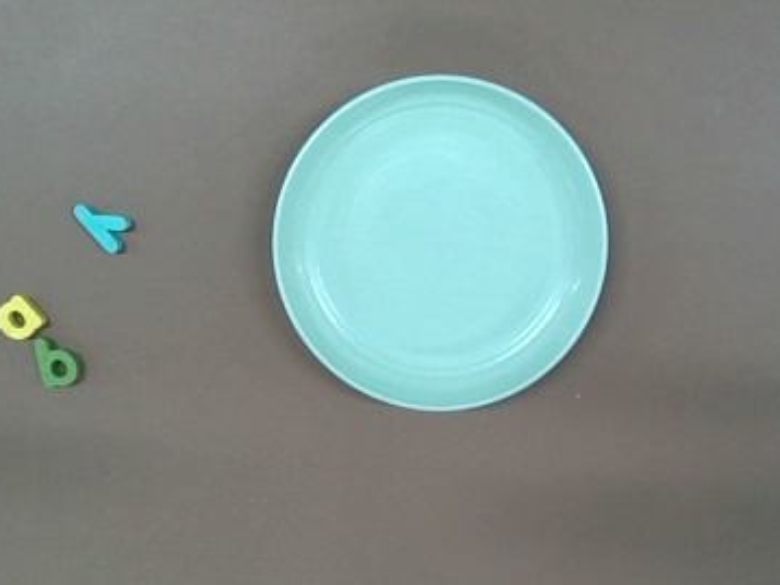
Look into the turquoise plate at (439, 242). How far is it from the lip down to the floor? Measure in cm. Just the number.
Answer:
1.8
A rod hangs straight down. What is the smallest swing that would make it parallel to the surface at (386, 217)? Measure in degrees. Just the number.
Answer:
88
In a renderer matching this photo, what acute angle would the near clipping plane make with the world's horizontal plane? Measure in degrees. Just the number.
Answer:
9
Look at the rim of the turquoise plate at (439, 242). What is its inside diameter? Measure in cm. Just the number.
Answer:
18.7
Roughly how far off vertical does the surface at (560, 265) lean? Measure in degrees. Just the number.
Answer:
70
